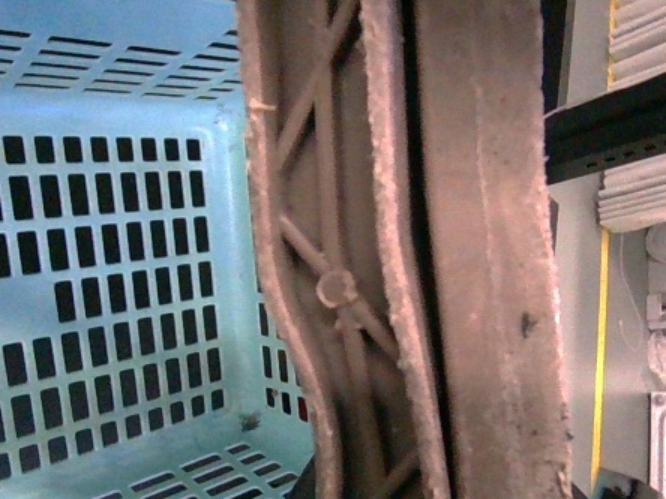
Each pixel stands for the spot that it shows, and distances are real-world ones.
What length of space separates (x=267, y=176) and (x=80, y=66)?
0.708 ft

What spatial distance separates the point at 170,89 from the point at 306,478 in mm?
256

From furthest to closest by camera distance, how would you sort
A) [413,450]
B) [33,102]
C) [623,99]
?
1. [623,99]
2. [33,102]
3. [413,450]

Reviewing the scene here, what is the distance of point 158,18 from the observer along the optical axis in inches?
8.70

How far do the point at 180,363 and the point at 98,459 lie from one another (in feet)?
0.218

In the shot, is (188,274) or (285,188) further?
(188,274)

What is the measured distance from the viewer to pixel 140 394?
0.334 m

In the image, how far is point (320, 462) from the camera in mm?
71

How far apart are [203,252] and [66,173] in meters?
0.084

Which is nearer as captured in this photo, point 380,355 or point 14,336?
point 380,355

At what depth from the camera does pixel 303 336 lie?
0.075 metres

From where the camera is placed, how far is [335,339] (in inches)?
3.01

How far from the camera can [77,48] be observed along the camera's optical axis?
0.238 m

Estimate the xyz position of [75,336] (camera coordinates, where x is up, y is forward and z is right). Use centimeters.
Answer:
(-4.5, 31.2, -13.2)

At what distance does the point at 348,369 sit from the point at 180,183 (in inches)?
11.27

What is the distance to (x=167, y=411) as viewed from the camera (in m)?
0.344

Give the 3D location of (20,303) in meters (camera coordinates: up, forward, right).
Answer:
(-0.026, 0.296, -0.151)

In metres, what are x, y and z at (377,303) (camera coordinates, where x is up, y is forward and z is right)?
(-0.007, 0.074, 0.006)

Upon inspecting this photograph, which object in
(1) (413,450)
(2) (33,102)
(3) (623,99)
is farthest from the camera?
(3) (623,99)

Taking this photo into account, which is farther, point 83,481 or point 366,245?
point 83,481

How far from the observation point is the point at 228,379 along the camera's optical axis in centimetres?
36.8

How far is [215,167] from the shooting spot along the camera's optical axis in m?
0.357

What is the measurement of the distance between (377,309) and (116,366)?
11.22 inches
